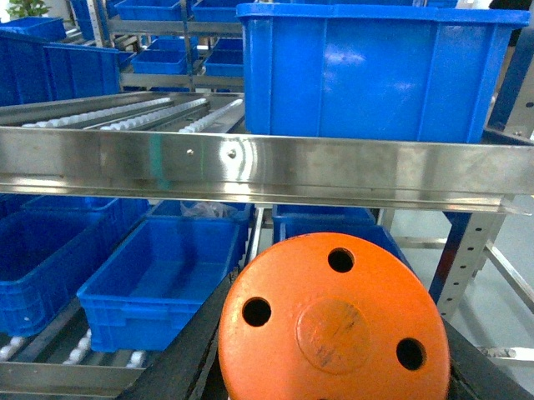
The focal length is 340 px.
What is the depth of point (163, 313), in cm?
73.4
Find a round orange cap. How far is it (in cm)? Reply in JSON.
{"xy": [334, 320], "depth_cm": 6.4}
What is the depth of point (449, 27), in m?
0.39
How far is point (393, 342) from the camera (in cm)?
6.4
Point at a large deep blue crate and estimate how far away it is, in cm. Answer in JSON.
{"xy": [375, 70], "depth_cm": 41.6}
